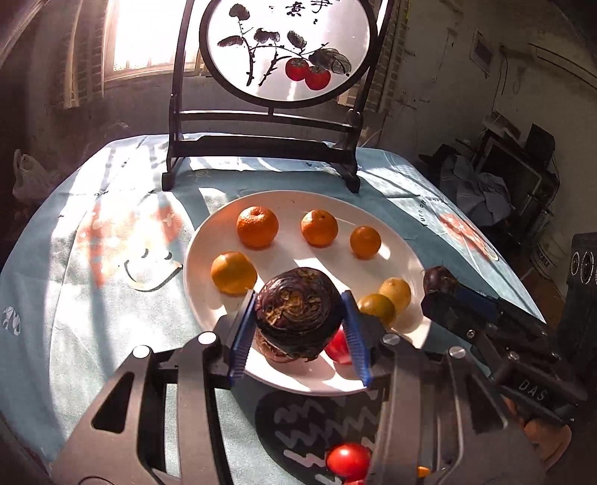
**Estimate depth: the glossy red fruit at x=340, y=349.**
0.158m

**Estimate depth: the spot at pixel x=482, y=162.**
1.115m

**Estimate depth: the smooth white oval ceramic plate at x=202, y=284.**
0.190m

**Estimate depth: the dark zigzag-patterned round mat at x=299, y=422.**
0.133m

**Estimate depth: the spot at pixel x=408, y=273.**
0.254m

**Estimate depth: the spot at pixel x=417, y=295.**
0.225m

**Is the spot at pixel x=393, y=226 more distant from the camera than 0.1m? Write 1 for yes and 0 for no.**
1

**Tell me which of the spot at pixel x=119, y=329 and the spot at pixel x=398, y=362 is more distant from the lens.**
The spot at pixel x=119, y=329

